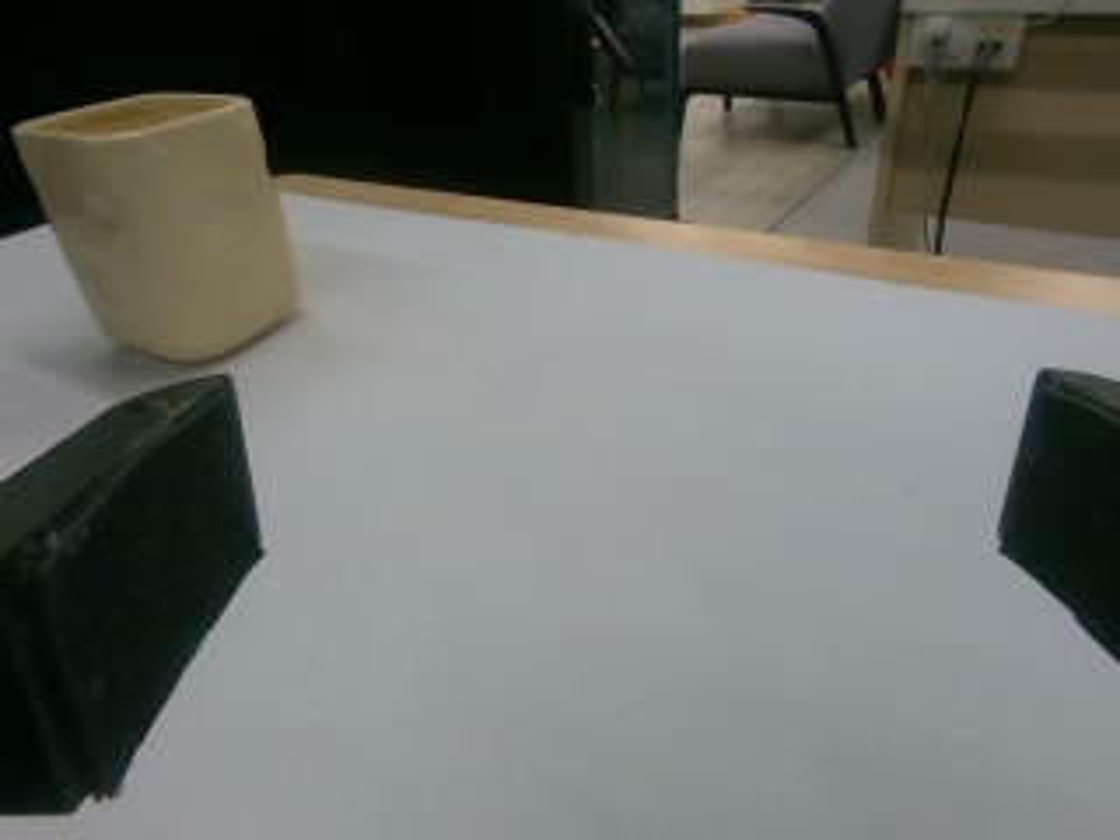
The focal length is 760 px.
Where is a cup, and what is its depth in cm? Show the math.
Location: (145, 166)
Edge pixels: (63, 255), (279, 197)
Apparent span = sqrt((279 - 63)^2 + (255 - 197)^2) = 224 px
Physical span: about 10.2 cm
Distance from the camera = focal length * physical span / apparent span = 760 * 10.2 / 224 = 34.6 cm
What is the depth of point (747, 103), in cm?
410.6
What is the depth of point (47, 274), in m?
0.496
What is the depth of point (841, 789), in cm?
17.4
